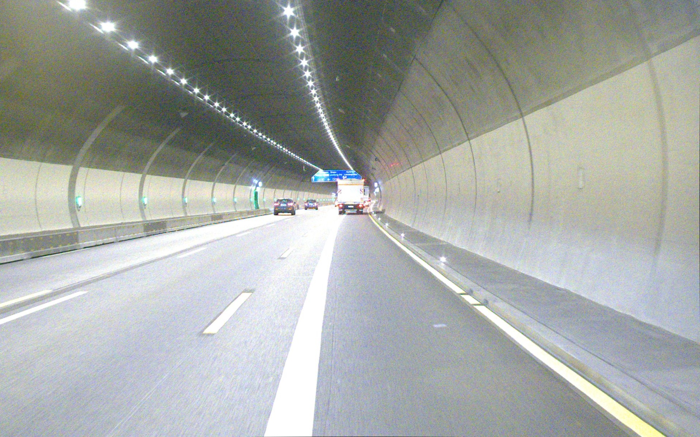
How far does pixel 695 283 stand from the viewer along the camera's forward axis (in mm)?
12822

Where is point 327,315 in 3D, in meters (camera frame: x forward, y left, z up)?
(16.13, 0.26, -1.31)

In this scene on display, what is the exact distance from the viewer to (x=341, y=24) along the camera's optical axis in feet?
132

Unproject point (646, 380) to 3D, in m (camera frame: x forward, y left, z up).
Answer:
(9.83, -2.35, -1.30)

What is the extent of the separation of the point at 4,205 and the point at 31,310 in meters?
31.7

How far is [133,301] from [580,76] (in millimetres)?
7400

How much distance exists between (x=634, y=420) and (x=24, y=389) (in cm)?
476

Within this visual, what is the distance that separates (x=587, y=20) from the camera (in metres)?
16.8

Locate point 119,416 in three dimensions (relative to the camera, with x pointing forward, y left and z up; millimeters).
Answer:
(8685, 1584, -1402)

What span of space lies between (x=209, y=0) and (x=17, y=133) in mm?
9701

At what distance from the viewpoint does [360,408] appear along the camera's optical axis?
9161 millimetres

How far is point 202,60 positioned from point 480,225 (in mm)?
27355

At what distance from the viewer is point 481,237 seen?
33.2 meters

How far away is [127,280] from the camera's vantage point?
22.9 meters

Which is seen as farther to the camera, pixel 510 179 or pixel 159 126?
pixel 159 126

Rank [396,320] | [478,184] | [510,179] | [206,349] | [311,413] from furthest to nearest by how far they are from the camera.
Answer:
[478,184], [510,179], [396,320], [206,349], [311,413]

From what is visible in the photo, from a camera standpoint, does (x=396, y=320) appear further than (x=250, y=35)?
No

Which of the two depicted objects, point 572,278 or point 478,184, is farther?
point 478,184

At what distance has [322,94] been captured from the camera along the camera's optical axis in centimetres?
7782

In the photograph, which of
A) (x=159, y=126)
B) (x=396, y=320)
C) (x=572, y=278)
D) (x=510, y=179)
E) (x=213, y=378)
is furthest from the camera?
(x=159, y=126)

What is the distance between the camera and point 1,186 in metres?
46.8

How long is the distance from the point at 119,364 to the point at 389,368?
2457 millimetres

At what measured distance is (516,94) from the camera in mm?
24993
